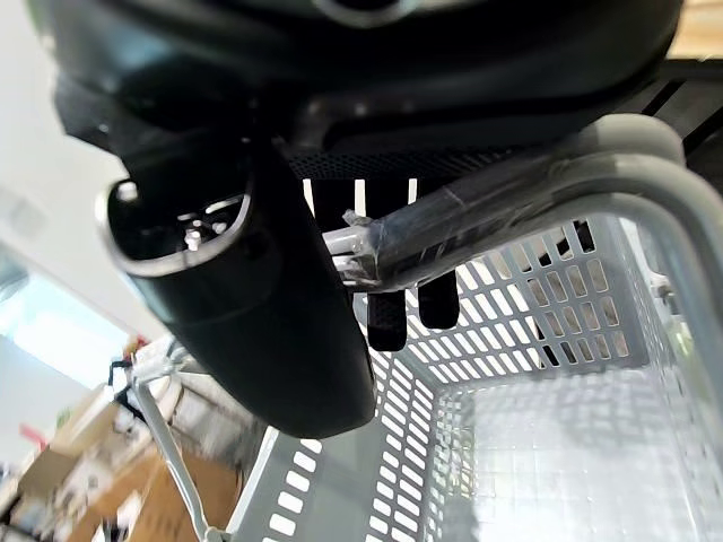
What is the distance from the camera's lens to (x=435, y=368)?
368 mm

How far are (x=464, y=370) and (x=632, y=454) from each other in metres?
0.143

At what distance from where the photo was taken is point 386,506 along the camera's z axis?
28.7 centimetres

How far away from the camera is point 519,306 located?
0.284 meters

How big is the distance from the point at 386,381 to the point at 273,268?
12.05 inches

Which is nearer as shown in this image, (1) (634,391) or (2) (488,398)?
(1) (634,391)

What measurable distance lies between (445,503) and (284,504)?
0.163 meters

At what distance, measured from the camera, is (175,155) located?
52 millimetres

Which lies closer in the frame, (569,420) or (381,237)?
(381,237)

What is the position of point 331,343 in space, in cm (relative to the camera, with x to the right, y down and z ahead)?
(-0.6, 1.2, 6.6)

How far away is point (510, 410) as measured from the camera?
1.077 ft

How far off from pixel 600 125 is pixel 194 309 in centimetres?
7.6

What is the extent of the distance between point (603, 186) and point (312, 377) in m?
0.066

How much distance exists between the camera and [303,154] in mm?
65

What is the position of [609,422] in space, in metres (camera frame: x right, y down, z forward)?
(0.201, 0.113, 0.274)

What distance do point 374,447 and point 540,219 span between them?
27.8 cm

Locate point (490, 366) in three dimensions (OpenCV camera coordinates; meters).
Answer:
(0.130, 0.084, 0.339)

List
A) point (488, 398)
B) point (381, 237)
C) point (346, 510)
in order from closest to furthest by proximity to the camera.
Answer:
point (381, 237) → point (346, 510) → point (488, 398)

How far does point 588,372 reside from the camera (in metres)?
0.304

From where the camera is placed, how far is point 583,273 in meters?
0.248

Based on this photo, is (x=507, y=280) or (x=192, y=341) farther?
(x=507, y=280)

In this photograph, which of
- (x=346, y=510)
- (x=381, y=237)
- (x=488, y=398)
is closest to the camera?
(x=381, y=237)

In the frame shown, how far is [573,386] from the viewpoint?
307 millimetres
